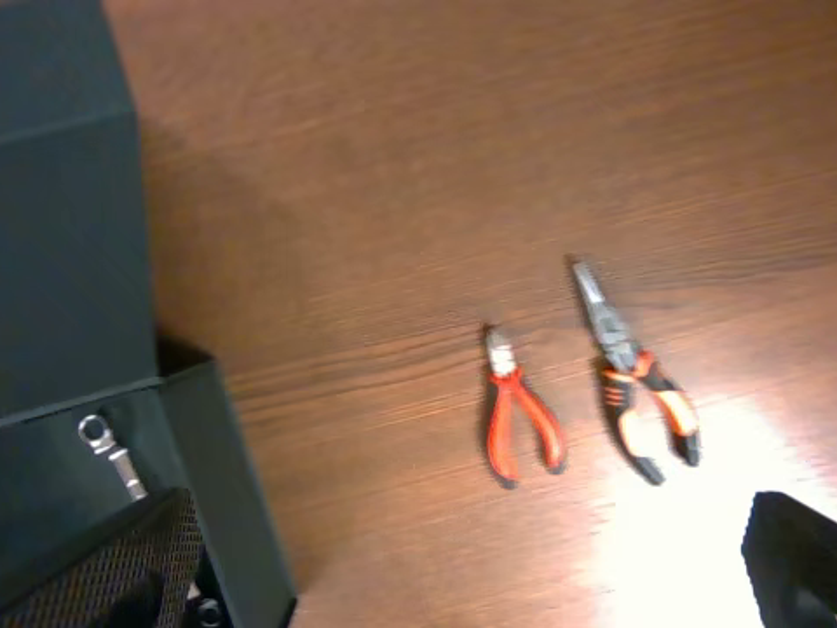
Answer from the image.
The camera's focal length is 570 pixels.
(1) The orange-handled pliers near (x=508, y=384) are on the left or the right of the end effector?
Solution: right
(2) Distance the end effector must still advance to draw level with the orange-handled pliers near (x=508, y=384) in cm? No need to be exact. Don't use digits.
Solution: twenty-six centimetres
